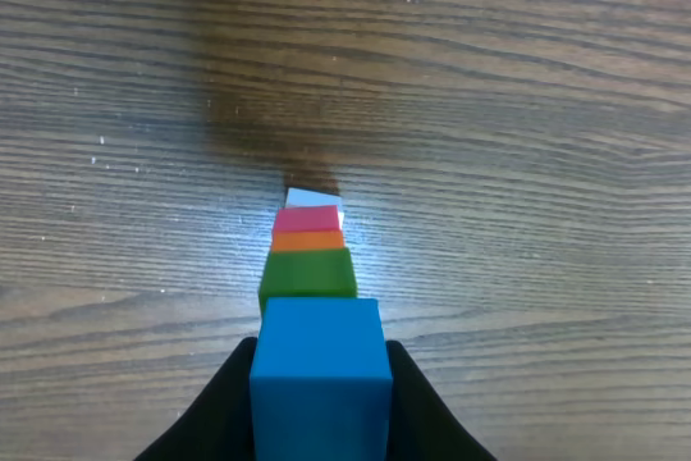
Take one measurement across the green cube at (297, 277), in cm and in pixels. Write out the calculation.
Actual size ≈ 2.7 cm
Opposite edges: (261, 284), (352, 267)
Size in the image = √((352 − 261)² + (284 − 267)²) = 93 px
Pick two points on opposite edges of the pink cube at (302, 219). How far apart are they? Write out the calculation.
Actual size ≈ 2.4 cm
Opposite edges: (276, 221), (338, 217)
Size in the image = √((338 − 276)² + (221 − 217)²) = 62 px
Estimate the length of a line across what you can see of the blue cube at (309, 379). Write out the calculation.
Actual size ≈ 2.8 cm
Opposite edges: (250, 379), (392, 379)
Size in the image = 392 − 250 = 142 px
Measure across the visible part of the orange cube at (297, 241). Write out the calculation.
Actual size ≈ 2.4 cm
Opposite edges: (272, 242), (343, 240)
Size in the image = √((343 − 272)² + (242 − 240)²) = 71 px
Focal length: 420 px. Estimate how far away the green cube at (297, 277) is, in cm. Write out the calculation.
Distance = focal length × actual size ÷ size in the image = 420 × 2.7 ÷ 93 = 12.2 cm
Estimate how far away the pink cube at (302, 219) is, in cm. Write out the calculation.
Distance = focal length × actual size ÷ size in the image = 420 × 2.4 ÷ 62 = 16.3 cm
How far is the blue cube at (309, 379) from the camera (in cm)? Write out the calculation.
Distance = focal length × actual size ÷ size in the image = 420 × 2.8 ÷ 142 = 8.3 cm
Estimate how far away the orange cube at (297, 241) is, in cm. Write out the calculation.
Distance = focal length × actual size ÷ size in the image = 420 × 2.4 ÷ 71 = 14.2 cm
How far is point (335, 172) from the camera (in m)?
0.202
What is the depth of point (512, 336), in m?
0.234
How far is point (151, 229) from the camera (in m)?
0.210
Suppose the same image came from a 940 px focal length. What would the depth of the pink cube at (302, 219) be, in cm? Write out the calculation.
Distance = focal length × actual size ÷ size in the image = 940 × 2.4 ÷ 62 = 36.4 cm
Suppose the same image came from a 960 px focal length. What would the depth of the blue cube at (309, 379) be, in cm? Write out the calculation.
Distance = focal length × actual size ÷ size in the image = 960 × 2.8 ÷ 142 = 18.9 cm
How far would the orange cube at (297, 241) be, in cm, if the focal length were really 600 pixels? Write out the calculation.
Distance = focal length × actual size ÷ size in the image = 600 × 2.4 ÷ 71 = 20.3 cm
